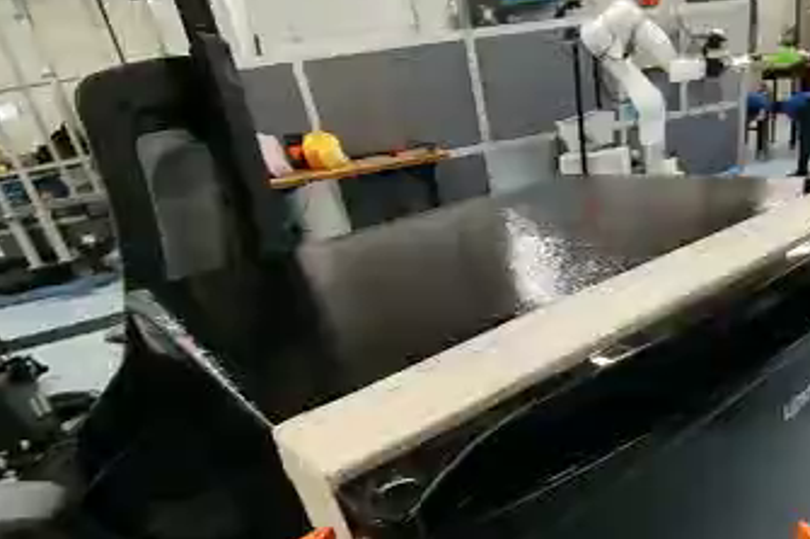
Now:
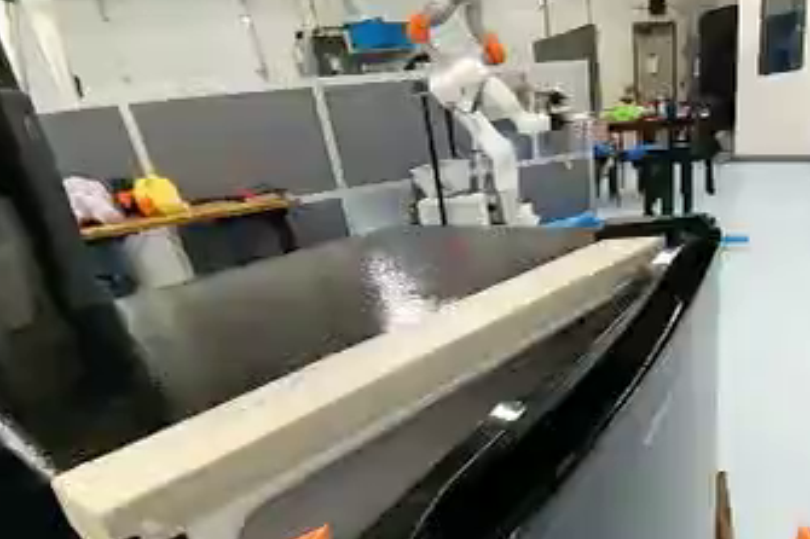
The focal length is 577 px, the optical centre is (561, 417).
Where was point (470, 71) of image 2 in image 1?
[623, 14]
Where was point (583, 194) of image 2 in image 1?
[733, 148]
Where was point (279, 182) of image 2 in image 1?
[429, 136]
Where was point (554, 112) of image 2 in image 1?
[712, 57]
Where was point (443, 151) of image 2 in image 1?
[589, 102]
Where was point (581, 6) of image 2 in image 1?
out of view
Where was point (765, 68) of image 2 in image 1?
out of view
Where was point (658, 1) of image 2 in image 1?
out of view
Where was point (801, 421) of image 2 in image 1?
out of view
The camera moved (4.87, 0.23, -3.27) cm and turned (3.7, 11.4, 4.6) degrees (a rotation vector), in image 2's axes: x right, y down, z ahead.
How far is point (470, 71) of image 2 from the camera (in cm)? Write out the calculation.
In image 1: (623, 14)
Lens distortion: small
Corrected for the turn = (623, 14) rotated by (-3.7, -11.4, -4.6) degrees = (478, 67)
Parallax in x = 478 - 470 = 8 px, too small to triangulate
Estimated depth ≈ 253.2 cm
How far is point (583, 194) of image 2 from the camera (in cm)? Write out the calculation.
In image 1: (733, 148)
Lens distortion: small
Corrected for the turn = (733, 148) rotated by (-3.7, -11.4, -4.6) degrees = (592, 193)
Parallax in x = 592 - 583 = 9 px, too small to triangulate
Estimated depth ≈ 402.1 cm
